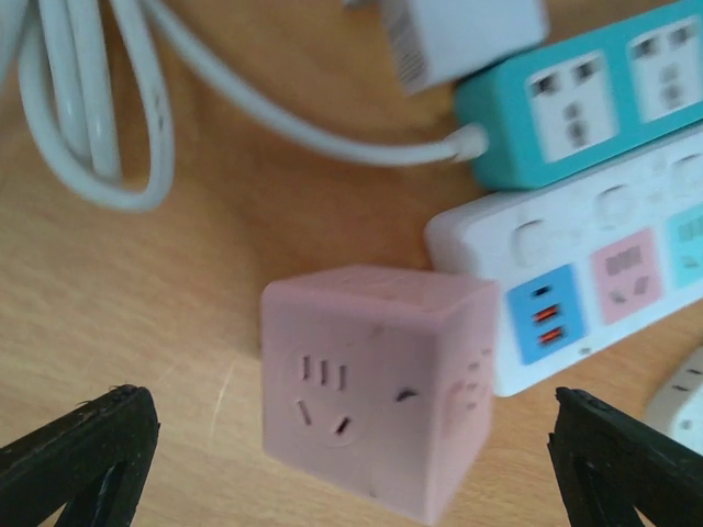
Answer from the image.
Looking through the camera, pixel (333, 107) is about 0.169m away.
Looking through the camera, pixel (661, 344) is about 0.234m away.
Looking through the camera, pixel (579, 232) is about 0.172m away.
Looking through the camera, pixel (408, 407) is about 0.108m away.
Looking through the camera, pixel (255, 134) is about 0.163m away.
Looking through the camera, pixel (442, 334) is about 0.104m away.
